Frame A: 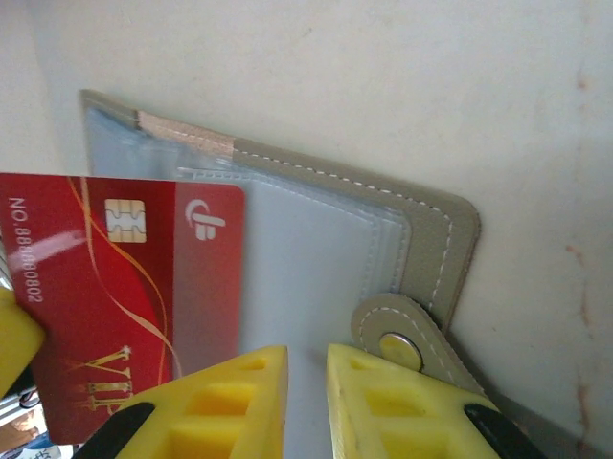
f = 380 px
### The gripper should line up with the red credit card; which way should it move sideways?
Left

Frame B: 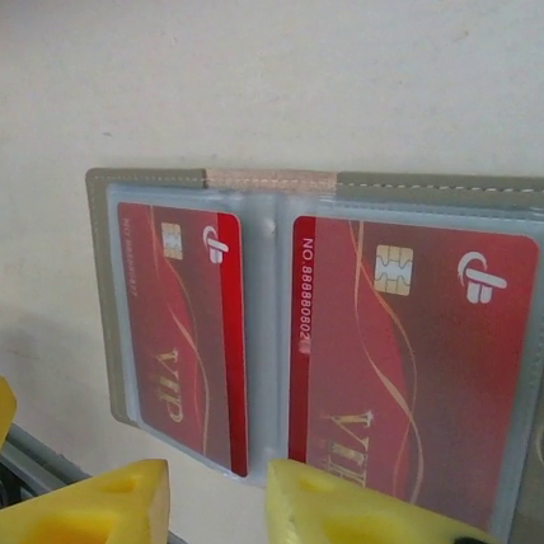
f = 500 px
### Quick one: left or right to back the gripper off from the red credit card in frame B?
Right

